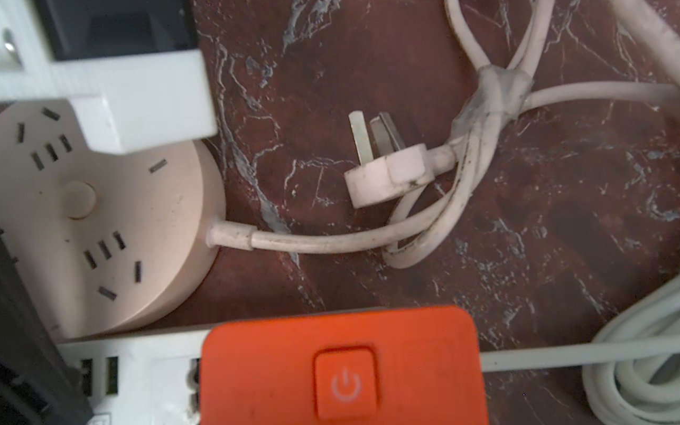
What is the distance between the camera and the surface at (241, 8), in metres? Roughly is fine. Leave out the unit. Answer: 0.20
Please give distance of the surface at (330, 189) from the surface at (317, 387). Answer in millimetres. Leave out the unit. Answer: 114
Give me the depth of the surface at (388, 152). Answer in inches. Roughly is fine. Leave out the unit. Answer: 6
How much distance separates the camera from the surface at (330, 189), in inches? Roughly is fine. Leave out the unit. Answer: 7
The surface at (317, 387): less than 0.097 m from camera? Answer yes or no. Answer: yes
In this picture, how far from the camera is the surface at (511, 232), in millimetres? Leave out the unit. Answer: 172
